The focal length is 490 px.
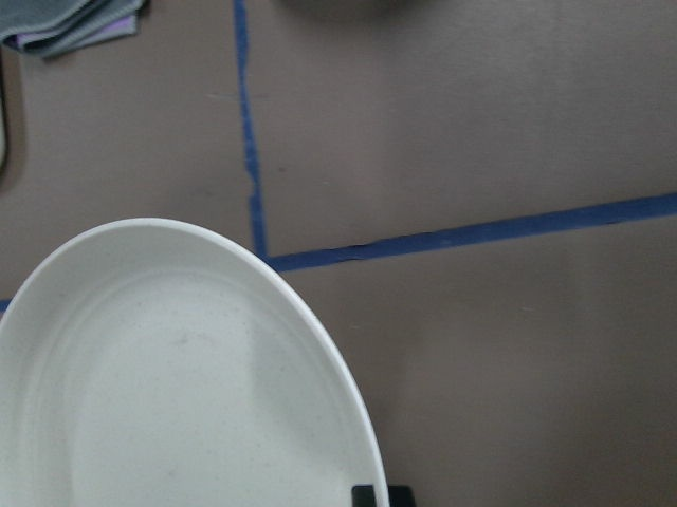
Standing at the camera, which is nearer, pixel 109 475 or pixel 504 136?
pixel 109 475

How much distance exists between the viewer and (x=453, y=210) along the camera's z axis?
0.259 metres

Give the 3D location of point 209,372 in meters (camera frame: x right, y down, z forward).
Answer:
(-0.054, 0.050, 0.203)

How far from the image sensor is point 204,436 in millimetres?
203

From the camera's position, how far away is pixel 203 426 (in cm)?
20.3

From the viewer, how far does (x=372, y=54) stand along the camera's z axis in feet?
0.924

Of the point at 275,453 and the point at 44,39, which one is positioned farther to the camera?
the point at 44,39

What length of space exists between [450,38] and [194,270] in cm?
18.4

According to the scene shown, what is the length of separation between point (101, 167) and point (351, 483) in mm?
292

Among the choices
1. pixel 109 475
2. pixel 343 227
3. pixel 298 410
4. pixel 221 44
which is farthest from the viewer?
pixel 221 44

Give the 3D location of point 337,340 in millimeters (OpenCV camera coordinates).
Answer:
(-1, 51, 279)

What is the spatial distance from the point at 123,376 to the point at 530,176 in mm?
217

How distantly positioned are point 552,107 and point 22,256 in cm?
38.9

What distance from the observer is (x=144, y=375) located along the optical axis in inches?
8.50

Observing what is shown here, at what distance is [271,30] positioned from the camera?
309 millimetres

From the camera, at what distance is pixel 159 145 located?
13.28 inches

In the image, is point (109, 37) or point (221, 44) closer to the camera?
point (221, 44)

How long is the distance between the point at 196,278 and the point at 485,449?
0.165 meters

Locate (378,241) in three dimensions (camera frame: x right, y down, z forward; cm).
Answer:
(2.1, -0.6, 27.4)

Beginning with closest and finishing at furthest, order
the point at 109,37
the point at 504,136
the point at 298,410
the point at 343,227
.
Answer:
the point at 298,410
the point at 504,136
the point at 343,227
the point at 109,37

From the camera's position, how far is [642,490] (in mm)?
220

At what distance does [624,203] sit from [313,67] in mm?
186

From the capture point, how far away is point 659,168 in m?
0.225
